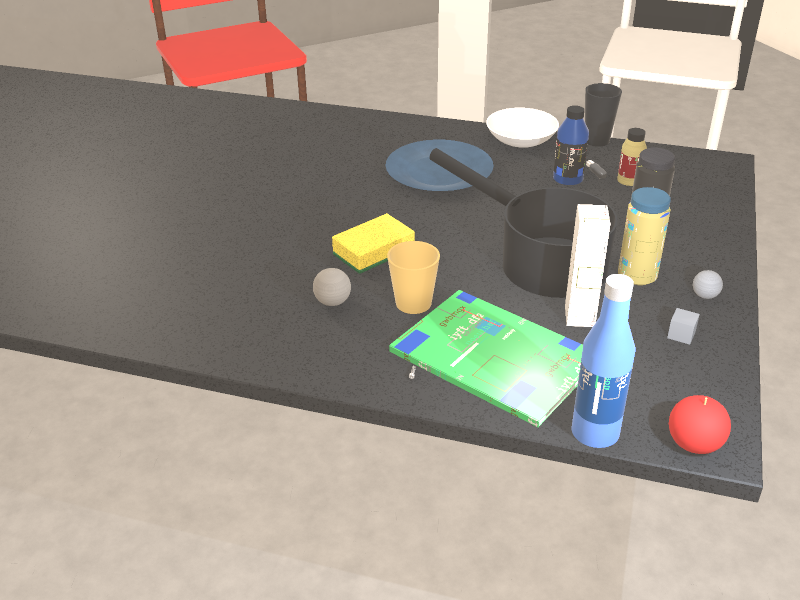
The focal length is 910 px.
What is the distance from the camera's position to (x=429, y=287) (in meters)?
1.323

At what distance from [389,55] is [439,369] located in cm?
334.3

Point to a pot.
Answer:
[538,223]

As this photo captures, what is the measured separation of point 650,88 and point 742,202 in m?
2.562

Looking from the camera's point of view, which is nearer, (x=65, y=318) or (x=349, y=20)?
(x=65, y=318)

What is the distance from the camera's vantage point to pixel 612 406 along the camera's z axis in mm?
1086

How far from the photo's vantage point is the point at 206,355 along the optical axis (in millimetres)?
1277

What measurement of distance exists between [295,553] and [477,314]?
3.092ft

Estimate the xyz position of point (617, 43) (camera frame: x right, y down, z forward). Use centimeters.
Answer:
(76.1, -89.7, 318.8)

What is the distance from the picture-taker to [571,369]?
4.026 ft

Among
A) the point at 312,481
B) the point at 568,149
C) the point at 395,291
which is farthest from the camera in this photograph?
the point at 312,481

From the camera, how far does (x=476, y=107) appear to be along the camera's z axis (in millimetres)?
2994

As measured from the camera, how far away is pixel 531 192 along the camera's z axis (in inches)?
56.92

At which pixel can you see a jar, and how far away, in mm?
(644, 235), 1340 mm

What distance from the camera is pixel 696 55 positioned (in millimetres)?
3093

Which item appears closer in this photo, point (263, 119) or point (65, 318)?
point (65, 318)

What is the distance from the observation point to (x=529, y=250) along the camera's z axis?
1345mm

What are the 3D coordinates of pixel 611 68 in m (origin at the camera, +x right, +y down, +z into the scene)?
(0.699, -0.765, 3.013)

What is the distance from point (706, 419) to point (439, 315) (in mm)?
411
